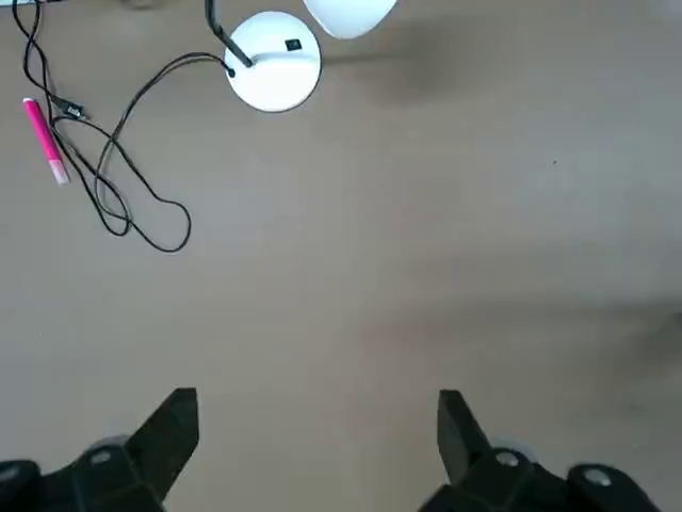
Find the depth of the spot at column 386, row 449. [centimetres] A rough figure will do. 65
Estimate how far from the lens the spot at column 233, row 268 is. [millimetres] 634
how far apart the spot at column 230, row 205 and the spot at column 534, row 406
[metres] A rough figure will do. 0.56
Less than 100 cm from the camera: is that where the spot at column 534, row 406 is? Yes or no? Yes
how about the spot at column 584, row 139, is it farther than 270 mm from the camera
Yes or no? Yes
